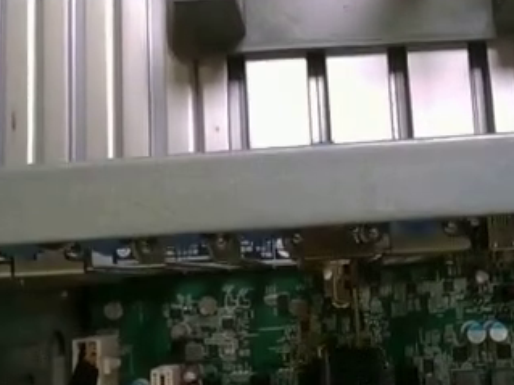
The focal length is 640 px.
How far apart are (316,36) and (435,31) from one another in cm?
5.8

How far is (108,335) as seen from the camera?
0.908 ft

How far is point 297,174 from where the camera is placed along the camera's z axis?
12.7 centimetres

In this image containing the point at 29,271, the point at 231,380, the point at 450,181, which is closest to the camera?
the point at 450,181

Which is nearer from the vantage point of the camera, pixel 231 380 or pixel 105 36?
pixel 231 380

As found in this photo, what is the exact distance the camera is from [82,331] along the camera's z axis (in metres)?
0.284

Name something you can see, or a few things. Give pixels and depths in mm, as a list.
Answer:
- green motherboard [466, 324]: 265 mm

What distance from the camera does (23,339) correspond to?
0.240 metres

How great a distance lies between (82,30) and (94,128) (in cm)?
5.1

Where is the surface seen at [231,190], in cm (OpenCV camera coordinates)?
(-0.5, 0.0, 12.8)

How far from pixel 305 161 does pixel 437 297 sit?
0.165m

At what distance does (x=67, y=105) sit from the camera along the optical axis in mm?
314

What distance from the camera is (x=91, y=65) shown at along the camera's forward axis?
1.039ft

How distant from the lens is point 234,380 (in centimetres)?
27.2

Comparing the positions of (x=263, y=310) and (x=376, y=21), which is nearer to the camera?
(x=263, y=310)

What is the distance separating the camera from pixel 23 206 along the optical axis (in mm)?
130

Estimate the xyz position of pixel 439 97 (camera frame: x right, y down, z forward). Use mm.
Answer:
(88, -46, 301)

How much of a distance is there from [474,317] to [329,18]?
156 millimetres
